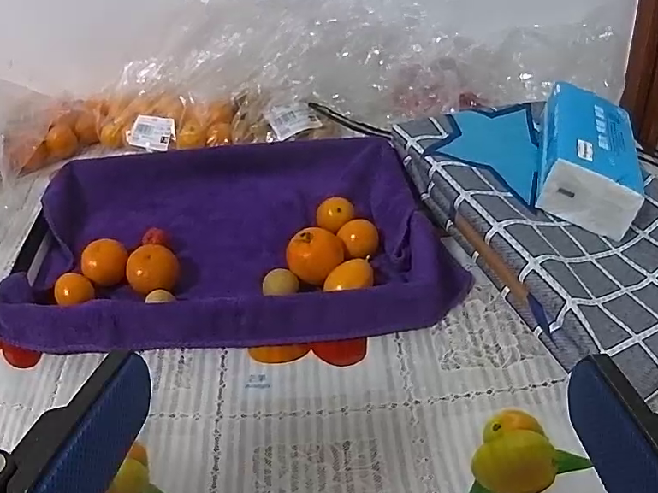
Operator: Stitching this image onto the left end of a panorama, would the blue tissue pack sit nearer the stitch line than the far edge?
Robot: yes
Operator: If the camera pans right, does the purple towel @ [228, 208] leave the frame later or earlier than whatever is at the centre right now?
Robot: earlier
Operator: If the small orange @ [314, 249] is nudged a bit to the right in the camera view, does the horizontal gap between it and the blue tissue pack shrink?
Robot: yes
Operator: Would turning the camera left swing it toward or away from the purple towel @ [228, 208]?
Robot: toward
